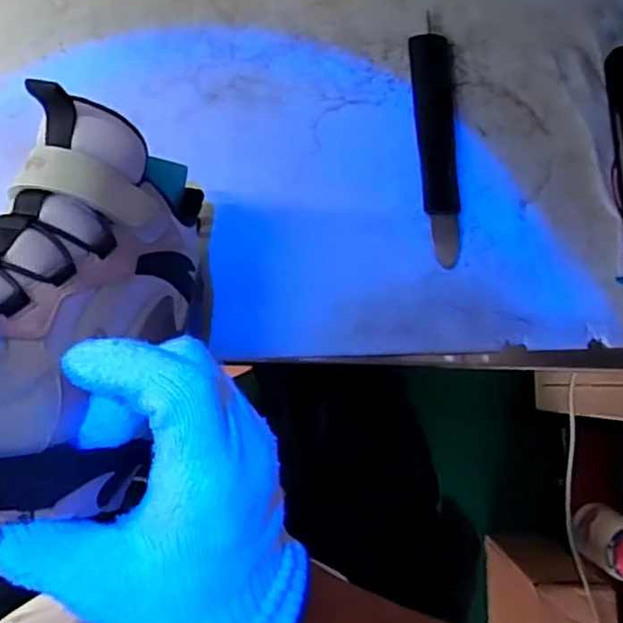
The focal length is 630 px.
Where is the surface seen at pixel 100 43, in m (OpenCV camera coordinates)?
(-0.157, -0.201, 0.460)

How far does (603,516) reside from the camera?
3.022 feet

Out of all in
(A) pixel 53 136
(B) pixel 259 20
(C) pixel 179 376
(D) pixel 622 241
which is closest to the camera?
(C) pixel 179 376

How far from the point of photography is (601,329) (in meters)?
0.423

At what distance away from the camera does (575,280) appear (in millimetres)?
423

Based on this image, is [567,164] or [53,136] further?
[567,164]

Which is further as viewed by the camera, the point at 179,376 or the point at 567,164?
the point at 567,164

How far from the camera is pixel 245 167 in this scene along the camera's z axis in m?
0.444

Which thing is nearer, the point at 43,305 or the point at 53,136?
the point at 43,305

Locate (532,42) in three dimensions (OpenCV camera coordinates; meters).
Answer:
(0.167, -0.203, 0.449)

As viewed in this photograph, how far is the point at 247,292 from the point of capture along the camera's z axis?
434 millimetres

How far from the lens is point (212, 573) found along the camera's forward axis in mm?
249

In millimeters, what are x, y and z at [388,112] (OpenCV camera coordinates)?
(56, -145, 443)

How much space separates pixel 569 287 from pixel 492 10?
0.711 ft

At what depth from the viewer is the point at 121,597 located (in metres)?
0.252

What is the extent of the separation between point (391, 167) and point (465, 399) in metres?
0.759

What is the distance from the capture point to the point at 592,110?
1.414 ft

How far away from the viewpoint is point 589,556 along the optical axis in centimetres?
90.4

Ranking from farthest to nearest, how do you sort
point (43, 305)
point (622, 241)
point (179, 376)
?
point (622, 241) > point (43, 305) > point (179, 376)

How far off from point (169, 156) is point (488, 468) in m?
0.858

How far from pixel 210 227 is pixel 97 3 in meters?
0.196

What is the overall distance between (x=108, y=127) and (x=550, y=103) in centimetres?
30.7

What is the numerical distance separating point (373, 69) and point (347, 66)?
0.065ft
